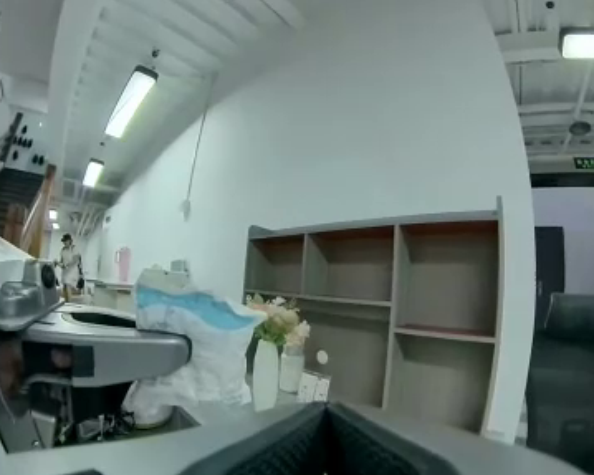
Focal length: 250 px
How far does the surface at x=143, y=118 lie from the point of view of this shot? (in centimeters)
280.7 cm
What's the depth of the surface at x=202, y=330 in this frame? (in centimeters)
15.8 cm
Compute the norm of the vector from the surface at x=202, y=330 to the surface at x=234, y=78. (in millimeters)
2169 mm
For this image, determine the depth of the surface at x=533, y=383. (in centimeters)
50.0 cm
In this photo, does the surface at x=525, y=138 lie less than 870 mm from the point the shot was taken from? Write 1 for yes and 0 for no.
0
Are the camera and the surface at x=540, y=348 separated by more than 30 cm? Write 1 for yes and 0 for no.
1
